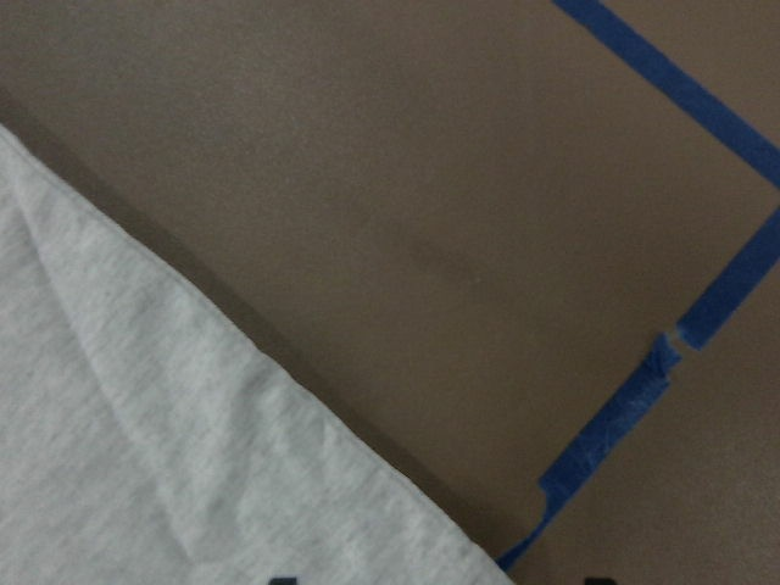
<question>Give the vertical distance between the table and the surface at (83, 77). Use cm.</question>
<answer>Its height is 0.0 centimetres.</answer>
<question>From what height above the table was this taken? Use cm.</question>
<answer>The camera is at 16.9 centimetres.</answer>
